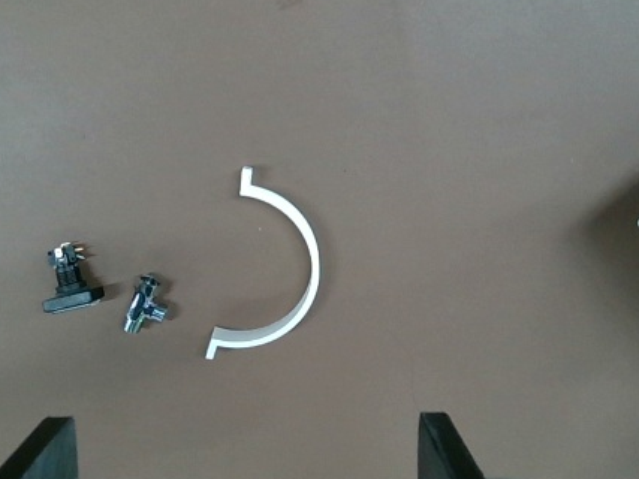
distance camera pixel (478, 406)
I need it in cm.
62.1 centimeters
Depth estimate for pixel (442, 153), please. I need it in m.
0.558 meters
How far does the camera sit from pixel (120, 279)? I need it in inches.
22.7 inches
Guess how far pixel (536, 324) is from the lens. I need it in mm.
601 millimeters
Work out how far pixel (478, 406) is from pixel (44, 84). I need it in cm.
54.1 centimeters
